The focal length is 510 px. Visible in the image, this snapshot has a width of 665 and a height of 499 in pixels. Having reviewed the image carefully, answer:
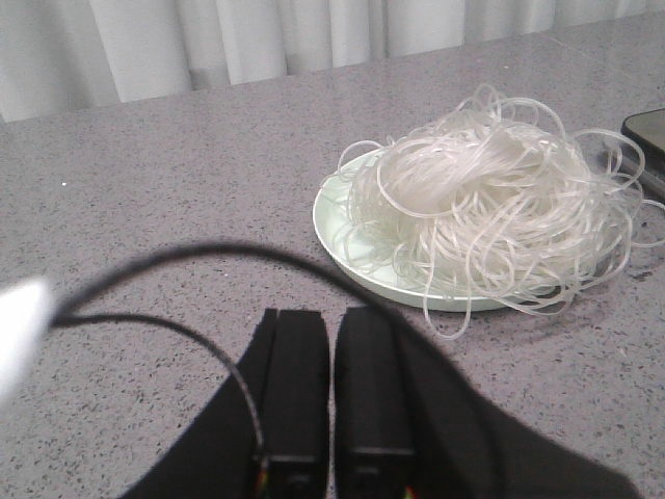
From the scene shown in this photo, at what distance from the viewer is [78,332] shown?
1.014 feet

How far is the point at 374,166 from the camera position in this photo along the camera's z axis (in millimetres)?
304

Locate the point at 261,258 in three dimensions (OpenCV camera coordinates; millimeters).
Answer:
(-48, 21, 341)

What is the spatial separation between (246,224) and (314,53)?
1.144ft

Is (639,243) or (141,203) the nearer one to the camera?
(639,243)

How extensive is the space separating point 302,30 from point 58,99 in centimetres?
30.3

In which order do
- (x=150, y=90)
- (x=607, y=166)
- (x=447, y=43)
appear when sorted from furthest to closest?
(x=447, y=43), (x=150, y=90), (x=607, y=166)

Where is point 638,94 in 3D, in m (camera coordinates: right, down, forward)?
(0.297, -0.129, 0.499)

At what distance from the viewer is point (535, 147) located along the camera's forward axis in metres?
0.27

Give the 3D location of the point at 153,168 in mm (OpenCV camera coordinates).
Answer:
(-164, -52, 465)

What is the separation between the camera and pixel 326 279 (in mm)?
210

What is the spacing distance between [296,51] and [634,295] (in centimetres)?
49.7

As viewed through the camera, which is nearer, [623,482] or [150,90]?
[623,482]

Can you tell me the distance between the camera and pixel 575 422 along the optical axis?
0.770 feet

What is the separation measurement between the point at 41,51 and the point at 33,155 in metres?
0.15

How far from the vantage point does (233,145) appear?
0.49 metres

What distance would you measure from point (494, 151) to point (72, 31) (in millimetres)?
529

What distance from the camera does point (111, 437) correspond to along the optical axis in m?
0.25

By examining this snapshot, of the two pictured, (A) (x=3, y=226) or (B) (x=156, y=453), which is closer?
(B) (x=156, y=453)

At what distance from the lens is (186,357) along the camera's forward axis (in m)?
0.28

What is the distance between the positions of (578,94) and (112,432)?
0.50 meters

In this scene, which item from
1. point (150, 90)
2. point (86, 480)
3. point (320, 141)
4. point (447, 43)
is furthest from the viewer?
point (447, 43)

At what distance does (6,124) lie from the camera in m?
0.58
